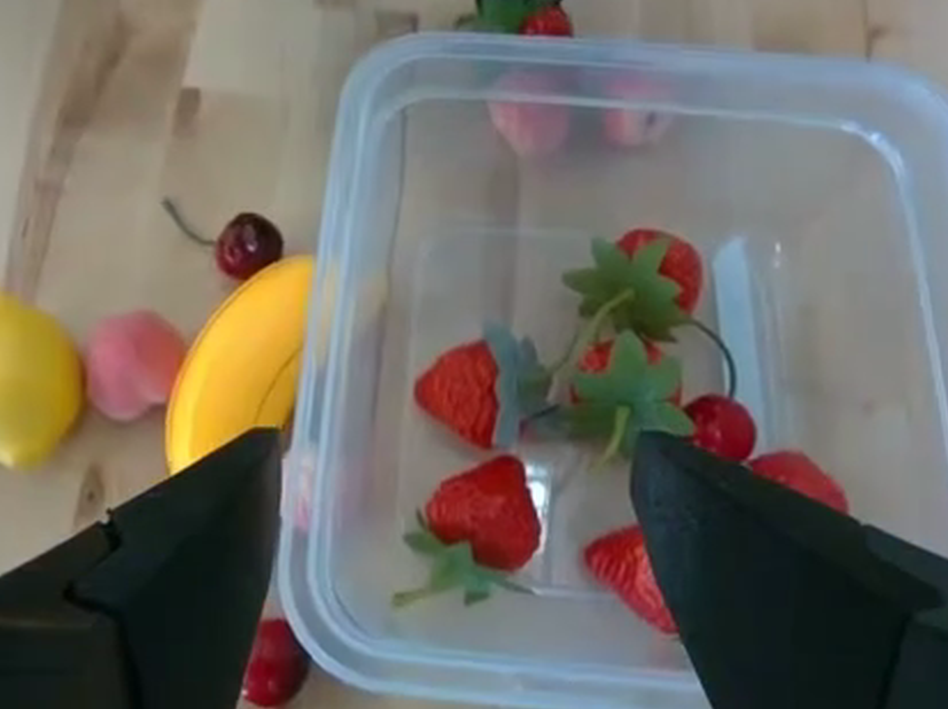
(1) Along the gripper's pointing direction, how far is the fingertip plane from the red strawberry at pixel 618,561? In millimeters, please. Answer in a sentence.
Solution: The approach-axis offset between the TCP and the red strawberry at pixel 618,561 is 75 mm.
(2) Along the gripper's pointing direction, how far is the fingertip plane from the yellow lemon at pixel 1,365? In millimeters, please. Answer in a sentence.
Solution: The approach-axis offset between the TCP and the yellow lemon at pixel 1,365 is 99 mm.
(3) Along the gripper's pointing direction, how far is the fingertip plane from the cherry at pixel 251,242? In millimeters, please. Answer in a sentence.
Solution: The approach-axis offset between the TCP and the cherry at pixel 251,242 is 142 mm.
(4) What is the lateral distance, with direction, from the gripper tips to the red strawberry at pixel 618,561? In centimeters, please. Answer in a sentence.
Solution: Laterally, the red strawberry at pixel 618,561 lies away from the gripper tips by 5.2 cm right.
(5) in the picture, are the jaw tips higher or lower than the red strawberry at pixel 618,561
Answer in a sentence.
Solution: The jaw tips are higher in the picture.
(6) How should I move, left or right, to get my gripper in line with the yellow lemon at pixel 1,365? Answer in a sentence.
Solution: To grasp the yellow lemon at pixel 1,365, the jaws have to slide left.
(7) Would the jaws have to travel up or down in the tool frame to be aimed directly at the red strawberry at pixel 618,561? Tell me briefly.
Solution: You'd move down.
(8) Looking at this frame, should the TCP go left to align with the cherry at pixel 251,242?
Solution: yes
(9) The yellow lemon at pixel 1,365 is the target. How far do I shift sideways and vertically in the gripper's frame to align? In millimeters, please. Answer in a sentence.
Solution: It's 122 mm left and 26 mm down in the gripper's frame.
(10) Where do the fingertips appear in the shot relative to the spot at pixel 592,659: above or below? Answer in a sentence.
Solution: The fingertips appear above the spot at pixel 592,659 in the shot.
